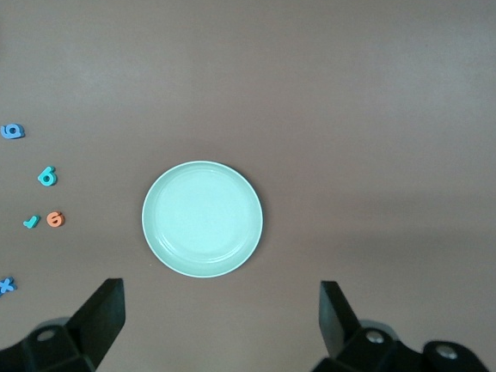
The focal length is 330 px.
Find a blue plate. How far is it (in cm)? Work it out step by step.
Pixel: (202, 212)
Endpoints: (142, 219), (262, 219)
Span in the image = 262 − 142 = 120 px
Physical span ≈ 19.9 cm
Depth = focal length × physical span / span in the image = 330 × 19.9 / 120 = 54.7 cm
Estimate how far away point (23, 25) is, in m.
0.536
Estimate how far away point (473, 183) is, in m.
0.549
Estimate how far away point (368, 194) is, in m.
0.557
